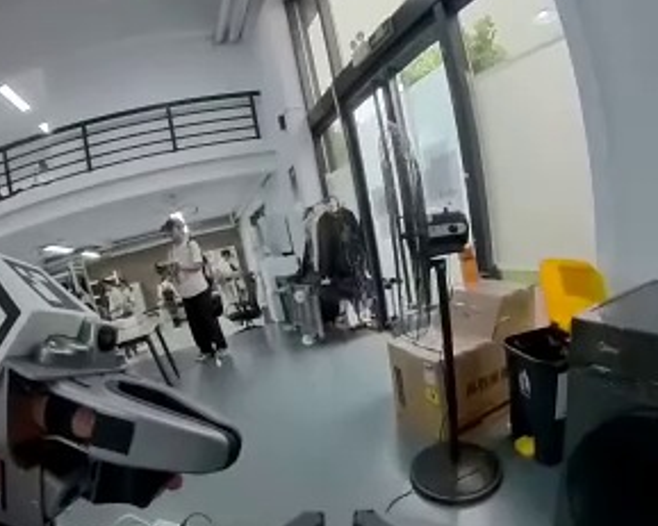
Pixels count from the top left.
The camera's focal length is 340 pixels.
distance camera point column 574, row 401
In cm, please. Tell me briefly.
I'd estimate 63.6 cm.
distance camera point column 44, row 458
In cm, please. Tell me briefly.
I'd estimate 14.7 cm.
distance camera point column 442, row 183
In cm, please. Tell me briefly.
I'd estimate 247.5 cm.
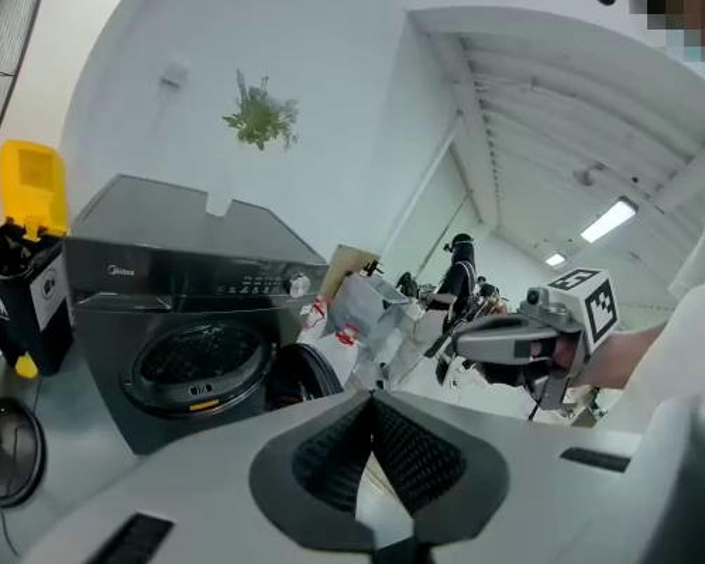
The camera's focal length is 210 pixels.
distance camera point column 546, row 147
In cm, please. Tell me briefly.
I'd estimate 142.2 cm.
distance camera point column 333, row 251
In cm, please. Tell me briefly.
I'd estimate 166.2 cm.
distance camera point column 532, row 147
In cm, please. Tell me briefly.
I'd estimate 158.9 cm.
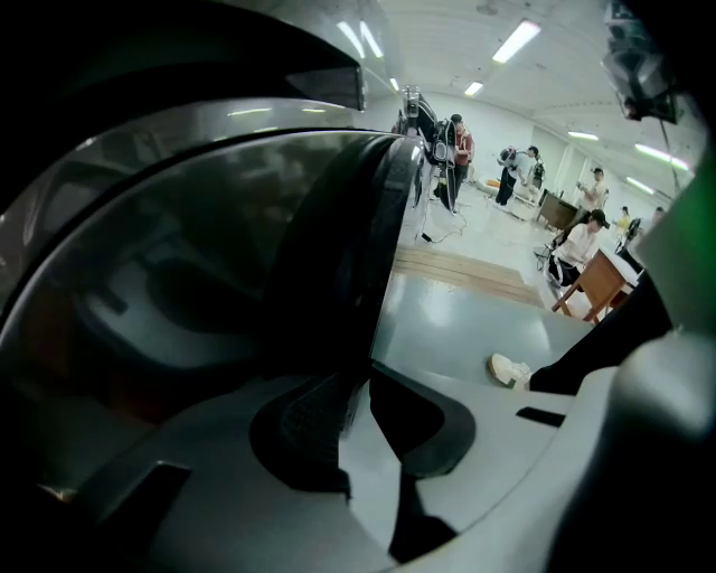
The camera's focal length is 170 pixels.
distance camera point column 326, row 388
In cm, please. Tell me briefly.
I'd estimate 7.8 cm.
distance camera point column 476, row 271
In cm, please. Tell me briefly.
I'd estimate 121.3 cm.
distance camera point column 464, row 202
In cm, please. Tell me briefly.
I'd estimate 267.3 cm.
